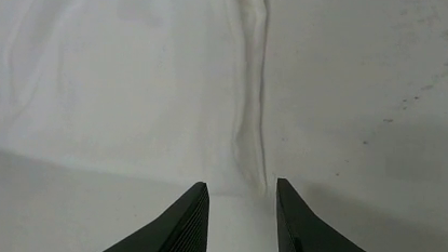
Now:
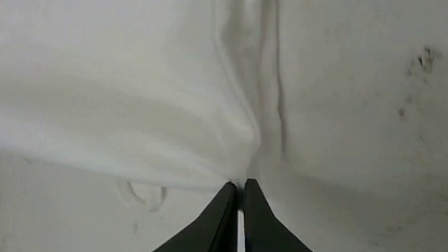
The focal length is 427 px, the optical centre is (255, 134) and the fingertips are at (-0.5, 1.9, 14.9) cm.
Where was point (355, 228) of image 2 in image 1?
[367, 109]
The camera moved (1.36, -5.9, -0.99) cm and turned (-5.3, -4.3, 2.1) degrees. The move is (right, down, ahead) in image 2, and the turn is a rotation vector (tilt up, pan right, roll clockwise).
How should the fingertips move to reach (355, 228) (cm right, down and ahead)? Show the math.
Same point in image 1: (367, 109)
Lens distortion: small
Without the rotation = (367, 109) rotated by (5.3, 4.3, -2.1) degrees = (402, 63)
Parallax in y = 63 − 228 = -165 px
Pixels from centre = 63 − 134 = -71 px
Depth = (focal length × move down − pixels from centre × move ahead) / parallax = (427 × (-5.9) − (-71) × (-0.99)) / (-165) = (-2519.3 − 70.29) / (-165) = -2589.59 / (-165) = 15.7 cm
Right of the camera = (x − centre x) × depth / focal length = (355 − 255) × 15.7 / 427 = 3.7 cm
Down from the camera = (y − centre y) × depth / focal length = (228 − 134) × 15.7 / 427 = 3.5 cm
From the fingertips = (right, down, depth) − fingertips = (3.7, 3.5, 15.7) − (-0.5, 1.9, 14.9) = (4.2, 1.6, 0.8) cm
Between the fingers? maybe
